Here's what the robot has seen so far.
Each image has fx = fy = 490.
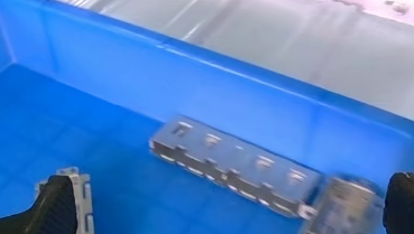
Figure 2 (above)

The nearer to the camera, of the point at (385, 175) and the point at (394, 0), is the point at (385, 175).
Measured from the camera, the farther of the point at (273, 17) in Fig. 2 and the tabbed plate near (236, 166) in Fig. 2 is the point at (273, 17) in Fig. 2.
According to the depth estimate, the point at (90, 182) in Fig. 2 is 13in from the camera.
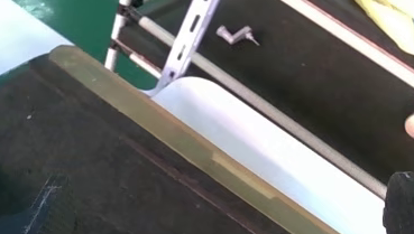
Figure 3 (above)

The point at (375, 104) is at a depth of 59in.
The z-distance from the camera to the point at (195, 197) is 19in.
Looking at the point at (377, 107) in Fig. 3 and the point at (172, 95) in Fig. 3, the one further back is the point at (377, 107) in Fig. 3.
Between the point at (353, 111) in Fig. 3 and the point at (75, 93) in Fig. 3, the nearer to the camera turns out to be the point at (75, 93) in Fig. 3.
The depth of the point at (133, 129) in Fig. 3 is 20in.
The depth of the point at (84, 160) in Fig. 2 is 14in.
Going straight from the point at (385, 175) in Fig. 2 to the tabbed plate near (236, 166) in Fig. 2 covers 4in.
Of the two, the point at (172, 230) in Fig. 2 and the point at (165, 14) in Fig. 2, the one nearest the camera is the point at (172, 230) in Fig. 2.
